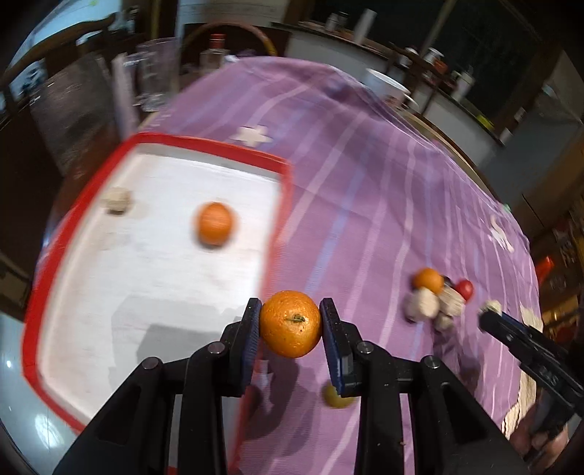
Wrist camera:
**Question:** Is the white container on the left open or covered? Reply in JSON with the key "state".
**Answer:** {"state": "open"}

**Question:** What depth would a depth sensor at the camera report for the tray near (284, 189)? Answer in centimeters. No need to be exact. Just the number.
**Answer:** 22

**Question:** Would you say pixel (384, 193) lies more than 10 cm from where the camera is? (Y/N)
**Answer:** Y

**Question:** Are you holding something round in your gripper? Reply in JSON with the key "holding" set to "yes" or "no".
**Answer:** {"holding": "yes"}

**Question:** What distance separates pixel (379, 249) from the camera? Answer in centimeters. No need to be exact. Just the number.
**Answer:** 24

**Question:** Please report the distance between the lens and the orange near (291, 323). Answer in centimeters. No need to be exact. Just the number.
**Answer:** 10

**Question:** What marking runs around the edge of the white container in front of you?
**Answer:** A red band runs along its rim.

